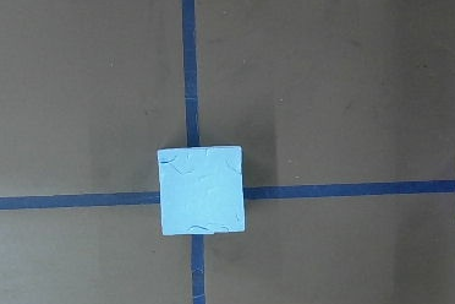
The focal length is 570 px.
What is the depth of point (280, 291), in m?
0.476
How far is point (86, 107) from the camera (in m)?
0.448
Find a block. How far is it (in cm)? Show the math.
Pixel: (201, 178)
Edges: (199, 147), (203, 233)
Apparent span = √((203 − 199)² + (233 − 147)²) = 86 px
True span ≈ 6.0 cm
Distance from the camera = focal length × true span / apparent span = 570 × 6.0 / 86 = 39.8 cm
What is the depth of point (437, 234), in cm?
47.1
